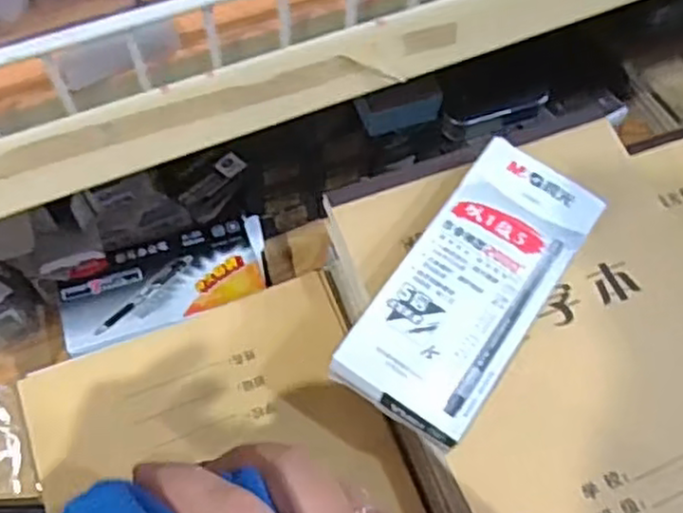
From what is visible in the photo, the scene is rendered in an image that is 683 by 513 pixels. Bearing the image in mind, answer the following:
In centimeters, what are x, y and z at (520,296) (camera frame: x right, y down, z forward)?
(8.5, 1.9, 33.5)

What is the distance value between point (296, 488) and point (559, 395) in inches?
6.21

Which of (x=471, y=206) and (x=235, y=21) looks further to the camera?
(x=471, y=206)

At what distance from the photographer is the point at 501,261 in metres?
0.344

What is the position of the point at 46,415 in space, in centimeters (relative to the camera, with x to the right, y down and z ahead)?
(-15.6, 8.4, 38.0)

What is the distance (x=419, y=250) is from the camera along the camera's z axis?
13.63 inches

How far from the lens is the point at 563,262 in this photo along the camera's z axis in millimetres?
346

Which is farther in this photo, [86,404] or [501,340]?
[86,404]

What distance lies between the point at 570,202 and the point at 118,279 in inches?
13.94

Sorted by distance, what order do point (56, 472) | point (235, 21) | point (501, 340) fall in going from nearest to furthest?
point (235, 21) < point (501, 340) < point (56, 472)

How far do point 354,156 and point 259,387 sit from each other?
248 mm

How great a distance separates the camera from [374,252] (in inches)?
14.57

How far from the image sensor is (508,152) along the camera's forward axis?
0.372 m

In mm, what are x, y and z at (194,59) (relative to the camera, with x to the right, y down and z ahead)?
(-61, -82, 299)

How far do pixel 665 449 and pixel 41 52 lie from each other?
311mm

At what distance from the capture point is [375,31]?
0.305 m

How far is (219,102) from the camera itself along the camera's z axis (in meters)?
0.301

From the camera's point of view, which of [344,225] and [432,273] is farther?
[344,225]

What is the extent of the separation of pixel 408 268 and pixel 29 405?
0.216 m

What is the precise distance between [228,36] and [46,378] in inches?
8.42

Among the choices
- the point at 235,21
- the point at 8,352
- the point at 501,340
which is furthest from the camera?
the point at 8,352

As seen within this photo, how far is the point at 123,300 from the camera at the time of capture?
55.0cm

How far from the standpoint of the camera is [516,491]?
1.043 feet
